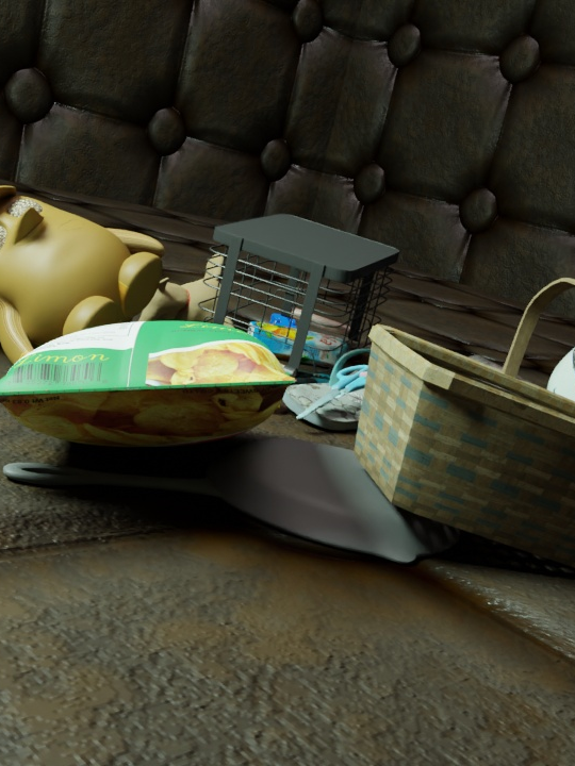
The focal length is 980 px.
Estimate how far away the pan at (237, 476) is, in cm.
70.1
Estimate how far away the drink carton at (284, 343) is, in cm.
123.3
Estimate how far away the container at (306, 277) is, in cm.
112.4
